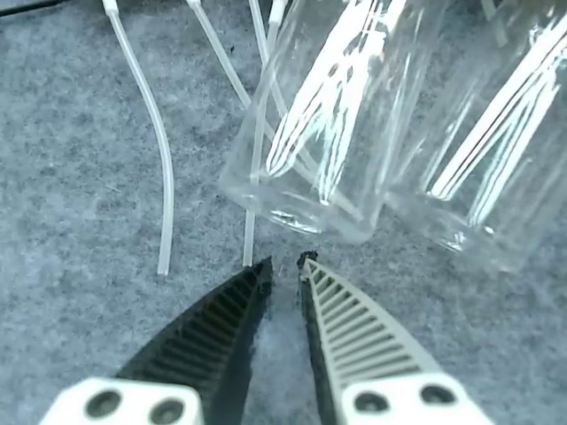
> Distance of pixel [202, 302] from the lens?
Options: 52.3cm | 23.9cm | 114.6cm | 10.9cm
10.9cm
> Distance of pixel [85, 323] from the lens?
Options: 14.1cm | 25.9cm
14.1cm
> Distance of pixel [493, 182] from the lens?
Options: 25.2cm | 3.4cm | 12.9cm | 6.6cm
12.9cm
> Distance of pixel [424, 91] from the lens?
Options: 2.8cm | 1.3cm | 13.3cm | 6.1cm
13.3cm
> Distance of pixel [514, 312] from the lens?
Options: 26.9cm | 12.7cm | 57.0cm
12.7cm
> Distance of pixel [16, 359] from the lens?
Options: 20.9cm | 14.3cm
14.3cm
